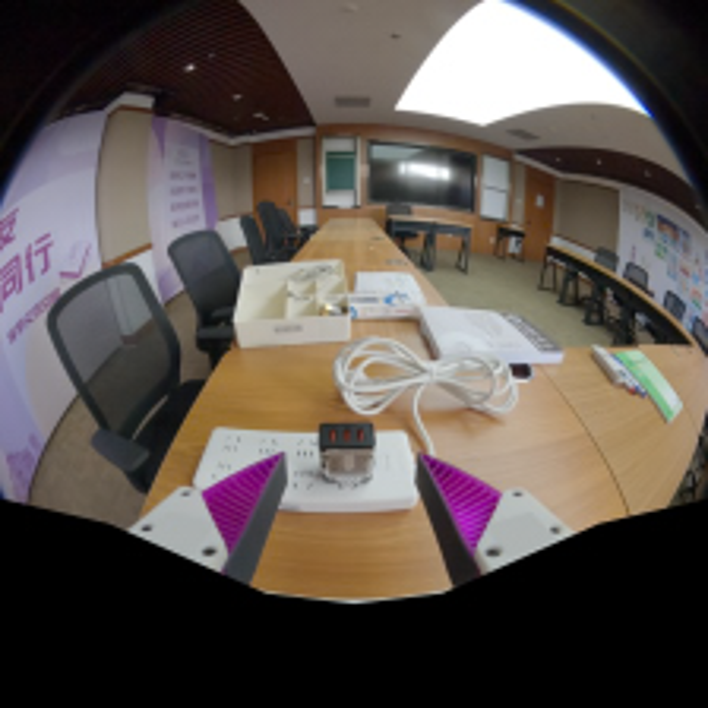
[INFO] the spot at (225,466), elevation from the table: 1.2 inches
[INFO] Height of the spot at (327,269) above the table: 4.0 inches
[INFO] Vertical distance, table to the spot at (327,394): 0.0 inches
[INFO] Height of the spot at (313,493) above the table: 1.1 inches
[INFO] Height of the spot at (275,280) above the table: 3.3 inches
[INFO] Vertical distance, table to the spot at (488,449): 0.0 inches
